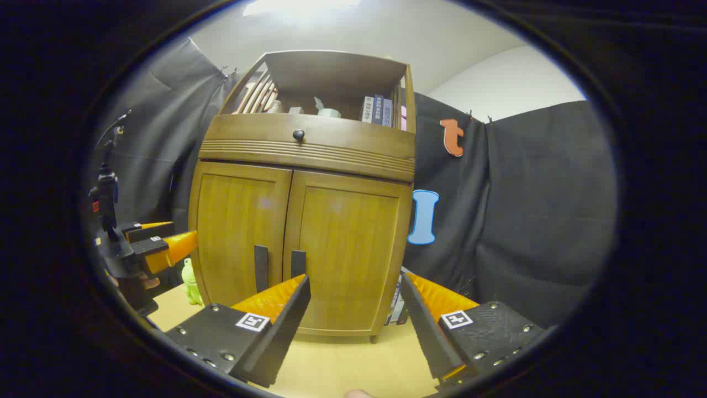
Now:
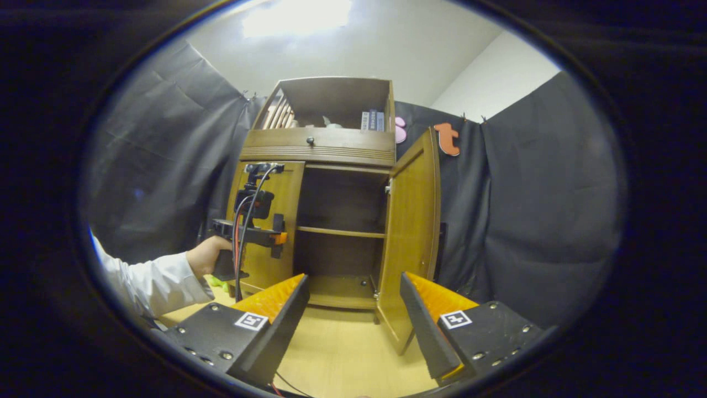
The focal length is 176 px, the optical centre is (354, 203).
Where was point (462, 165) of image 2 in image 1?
[464, 167]
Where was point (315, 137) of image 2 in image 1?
[304, 129]
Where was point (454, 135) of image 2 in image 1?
[459, 133]
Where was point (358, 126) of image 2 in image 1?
[358, 113]
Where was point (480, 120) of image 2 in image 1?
[486, 120]
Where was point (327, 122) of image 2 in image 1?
[319, 106]
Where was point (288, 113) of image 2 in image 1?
[270, 90]
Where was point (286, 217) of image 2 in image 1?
[267, 246]
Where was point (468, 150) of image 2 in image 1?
[472, 151]
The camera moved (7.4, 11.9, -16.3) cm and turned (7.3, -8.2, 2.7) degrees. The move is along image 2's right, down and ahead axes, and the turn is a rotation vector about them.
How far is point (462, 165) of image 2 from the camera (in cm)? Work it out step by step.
Match in image 1: (464, 167)
Lens distortion: too large to triangulate
Estimated depth ≈ 102.0 cm
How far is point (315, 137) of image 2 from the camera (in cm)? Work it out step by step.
Match in image 1: (304, 129)
Lens distortion: too large to triangulate
Estimated depth ≈ 59.3 cm
